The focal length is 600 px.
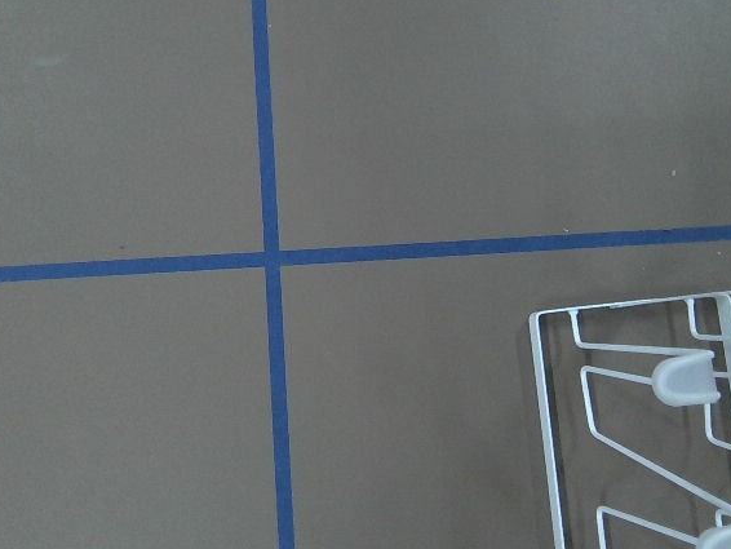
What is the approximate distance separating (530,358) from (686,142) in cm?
18.7

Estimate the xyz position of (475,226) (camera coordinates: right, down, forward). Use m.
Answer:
(0.075, -0.032, 0.407)

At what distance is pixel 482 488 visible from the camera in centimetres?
38.7

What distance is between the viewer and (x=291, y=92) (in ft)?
1.347

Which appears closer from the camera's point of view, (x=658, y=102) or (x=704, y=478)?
(x=704, y=478)

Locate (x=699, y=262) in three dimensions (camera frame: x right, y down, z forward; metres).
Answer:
(0.227, -0.008, 0.412)

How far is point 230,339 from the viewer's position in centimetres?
39.1

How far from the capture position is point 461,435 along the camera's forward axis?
1.282 feet

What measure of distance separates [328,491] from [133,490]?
0.124 m

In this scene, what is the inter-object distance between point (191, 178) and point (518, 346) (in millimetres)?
245

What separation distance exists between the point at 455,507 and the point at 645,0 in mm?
375

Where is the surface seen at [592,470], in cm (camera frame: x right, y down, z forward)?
(14.8, 12.8, 39.2)

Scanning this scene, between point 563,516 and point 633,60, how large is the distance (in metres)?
0.315

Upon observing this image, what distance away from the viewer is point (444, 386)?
0.394 metres

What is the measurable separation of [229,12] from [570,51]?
238 millimetres

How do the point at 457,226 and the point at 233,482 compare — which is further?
the point at 457,226

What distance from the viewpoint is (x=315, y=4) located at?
418mm

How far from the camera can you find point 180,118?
405 millimetres

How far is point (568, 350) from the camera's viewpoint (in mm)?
400

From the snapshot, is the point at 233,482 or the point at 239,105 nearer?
the point at 233,482

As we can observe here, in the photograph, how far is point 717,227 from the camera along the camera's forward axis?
0.416 metres
